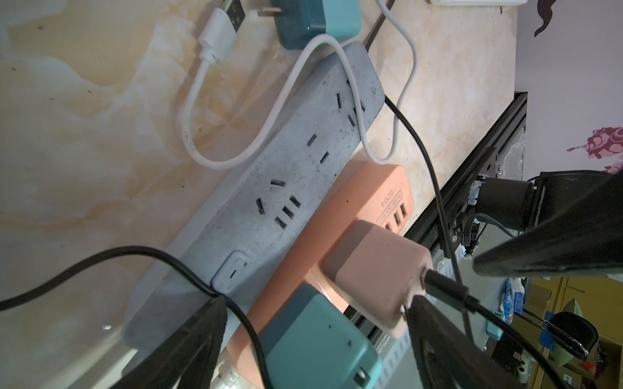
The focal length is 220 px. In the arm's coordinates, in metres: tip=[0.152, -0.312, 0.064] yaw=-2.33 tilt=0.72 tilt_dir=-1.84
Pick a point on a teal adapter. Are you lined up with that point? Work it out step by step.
Teal adapter: pixel (317, 340)
Going straight down, the gripper lands at: (280, 282)
Gap right in the picture ≈ -0.001 m
Gap up in the picture ≈ -0.009 m
Picture right, in the arm's axes = (cos(yaw), sin(yaw)) = (cos(-2.33), sin(-2.33)) = (-0.688, -0.725)
Picture up, in the arm's axes = (-sin(yaw), cos(yaw)) = (0.725, -0.688)
Move = gap right × picture right + gap up × picture up = -0.001 × (-0.688, -0.725) + (-0.009) × (0.725, -0.688) = (-0.006, 0.007) m
Goal = tip + move = (0.152, -0.312) + (-0.006, 0.007) = (0.146, -0.305) m
Distance to move = √((-0.006)² + 0.007²) = 0.009 m
Lined up (within 0.02 m)? 0.009 < 0.02, so yes
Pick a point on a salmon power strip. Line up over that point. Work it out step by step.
Salmon power strip: pixel (367, 195)
Going straight down, the gripper lands at: (280, 282)
Gap right in the picture ≈ 0.068 m
Gap up in the picture ≈ 0.037 m
Picture right, in the arm's axes = (cos(yaw), sin(yaw)) = (cos(-2.33), sin(-2.33)) = (-0.688, -0.725)
Picture up, in the arm's axes = (-sin(yaw), cos(yaw)) = (0.725, -0.688)
Move = gap right × picture right + gap up × picture up = 0.068 × (-0.688, -0.725) + 0.037 × (0.725, -0.688) = (-0.020, -0.075) m
Goal = tip + move = (0.152, -0.312) + (-0.020, -0.075) = (0.132, -0.387) m
Distance to move = √((-0.020)² + (-0.075)²) = 0.078 m
Lined up before moving (within 0.02 m)? 0.078 ≥ 0.02, so no
